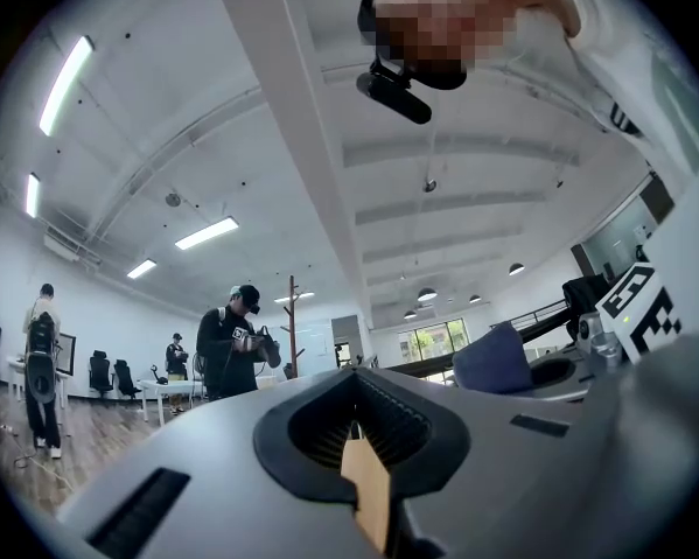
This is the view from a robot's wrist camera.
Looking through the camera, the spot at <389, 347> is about 19.0 feet away.
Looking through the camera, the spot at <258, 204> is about 9.4 feet away.
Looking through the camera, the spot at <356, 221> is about 11.9 feet away.
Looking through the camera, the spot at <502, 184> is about 10.1 feet away.
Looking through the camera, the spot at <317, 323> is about 18.0 feet away.
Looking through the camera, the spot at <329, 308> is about 18.4 feet away.
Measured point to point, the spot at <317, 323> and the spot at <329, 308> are 2.0 feet apart.
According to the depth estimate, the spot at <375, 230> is 13.1 feet from the camera.
